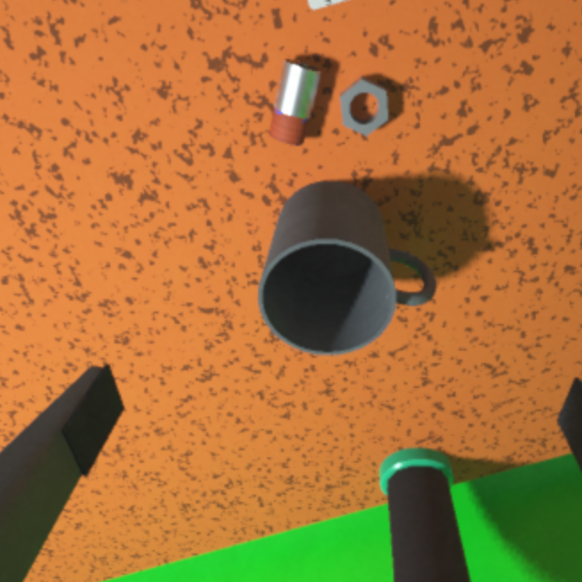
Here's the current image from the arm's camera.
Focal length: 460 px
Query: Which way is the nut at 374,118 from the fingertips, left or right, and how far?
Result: Right 19 millimeters
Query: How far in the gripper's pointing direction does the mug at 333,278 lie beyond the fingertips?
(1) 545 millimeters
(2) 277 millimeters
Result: 2
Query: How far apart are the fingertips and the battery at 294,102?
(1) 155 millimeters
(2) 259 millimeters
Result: 2
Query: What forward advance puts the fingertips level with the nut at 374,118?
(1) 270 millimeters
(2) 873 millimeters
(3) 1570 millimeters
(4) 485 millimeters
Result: 1
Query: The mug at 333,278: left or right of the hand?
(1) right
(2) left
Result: 2
